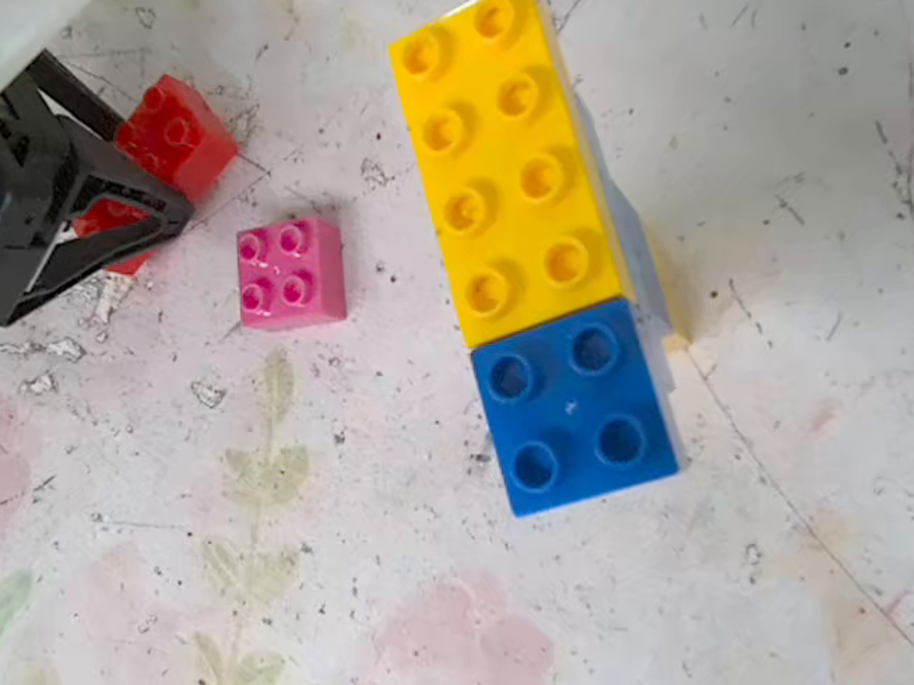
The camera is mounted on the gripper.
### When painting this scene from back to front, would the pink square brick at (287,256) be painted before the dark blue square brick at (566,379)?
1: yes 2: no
1

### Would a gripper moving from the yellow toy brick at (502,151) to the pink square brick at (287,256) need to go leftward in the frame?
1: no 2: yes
2

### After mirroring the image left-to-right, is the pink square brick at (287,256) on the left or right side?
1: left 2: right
2

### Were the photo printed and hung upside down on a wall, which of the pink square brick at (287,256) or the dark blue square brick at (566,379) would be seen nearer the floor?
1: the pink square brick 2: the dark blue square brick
1

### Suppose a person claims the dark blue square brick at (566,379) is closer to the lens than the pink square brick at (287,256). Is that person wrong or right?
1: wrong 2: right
2

